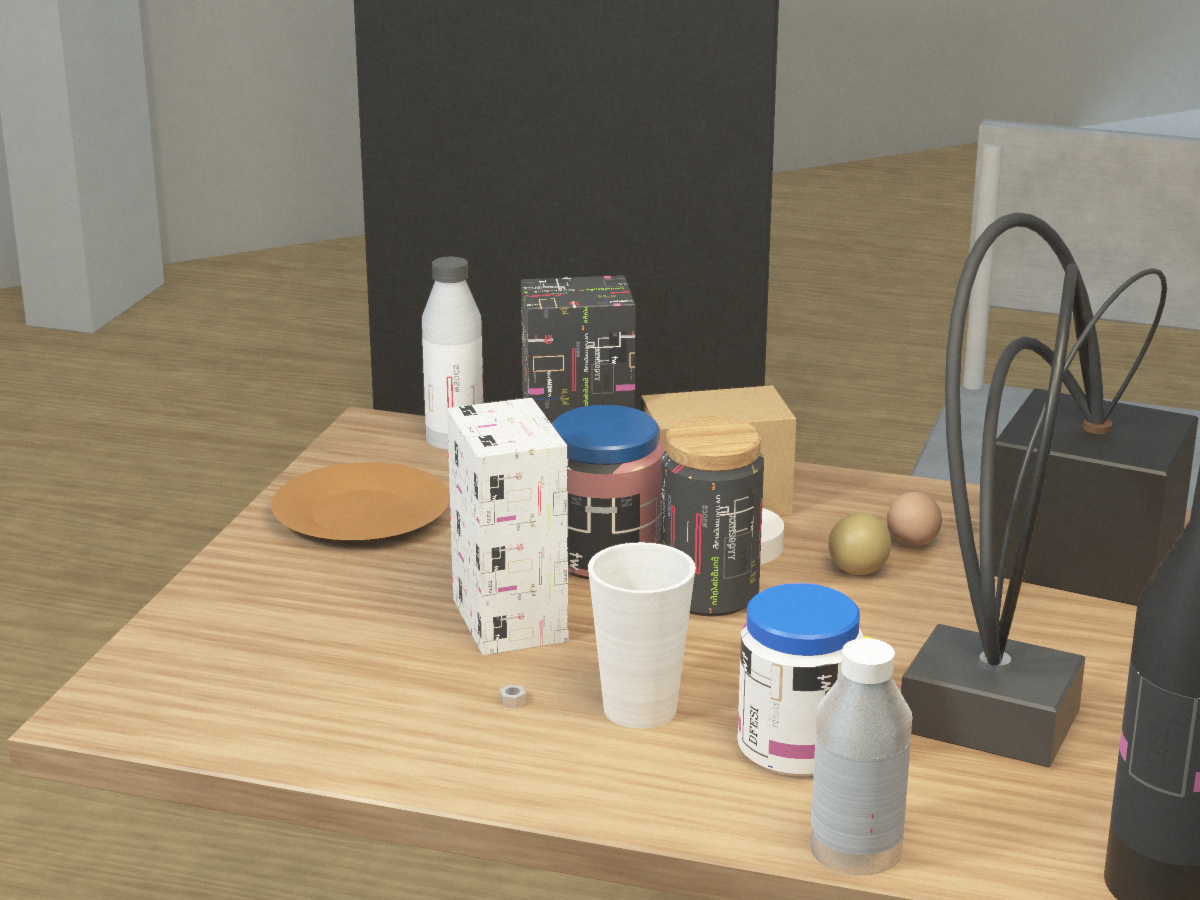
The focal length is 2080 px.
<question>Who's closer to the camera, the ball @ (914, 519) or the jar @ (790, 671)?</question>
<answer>the jar</answer>
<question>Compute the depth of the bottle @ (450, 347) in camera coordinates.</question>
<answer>5.8 feet</answer>
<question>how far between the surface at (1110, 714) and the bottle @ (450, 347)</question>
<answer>2.1 feet</answer>
